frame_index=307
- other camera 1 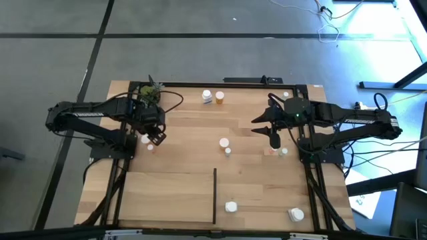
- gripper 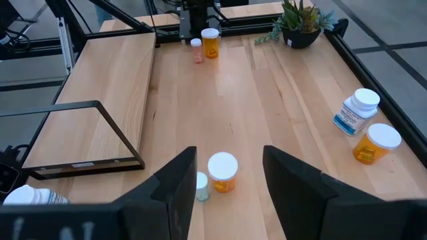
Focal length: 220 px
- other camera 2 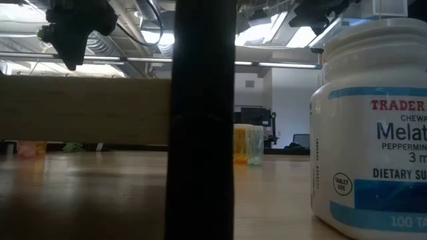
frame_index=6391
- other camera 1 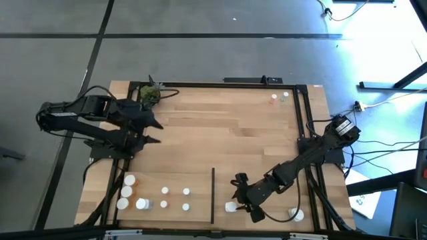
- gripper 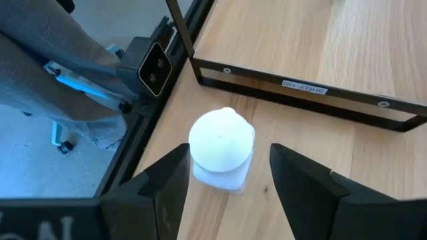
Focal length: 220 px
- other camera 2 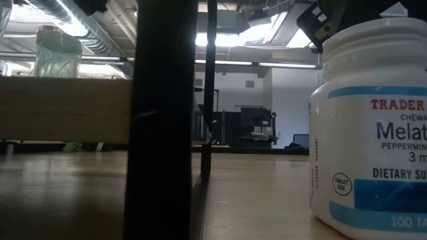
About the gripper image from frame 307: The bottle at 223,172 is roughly 4.2 centimeters across.
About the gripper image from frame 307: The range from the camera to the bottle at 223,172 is 31.7 centimeters.
